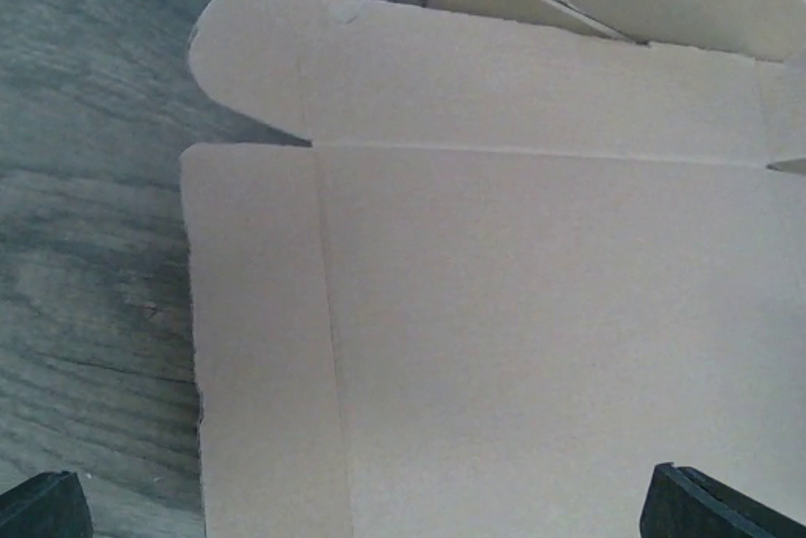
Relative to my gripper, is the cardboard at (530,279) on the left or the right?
right
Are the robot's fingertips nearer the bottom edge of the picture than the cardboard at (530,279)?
yes
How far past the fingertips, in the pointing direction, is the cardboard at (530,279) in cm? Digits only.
15.0
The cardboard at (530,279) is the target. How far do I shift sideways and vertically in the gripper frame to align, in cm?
6.7 to the right / 2.9 down
